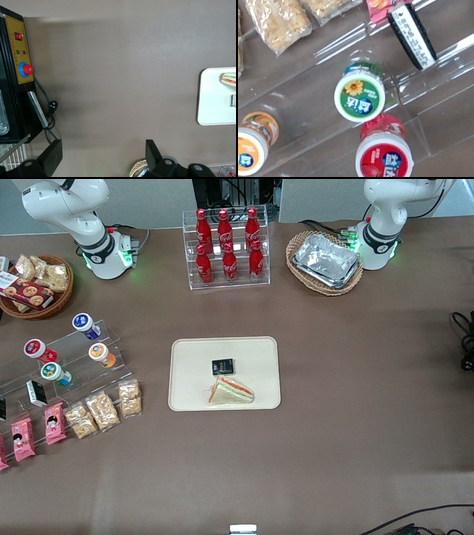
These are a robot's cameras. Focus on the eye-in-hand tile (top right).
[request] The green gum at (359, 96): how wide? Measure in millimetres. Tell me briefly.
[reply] A grasp on the green gum at (359, 96) requires a jaw opening of about 55 millimetres.
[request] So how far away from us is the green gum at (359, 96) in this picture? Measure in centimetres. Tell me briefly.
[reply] From where the picture was taken, the green gum at (359, 96) is about 41.4 centimetres away.
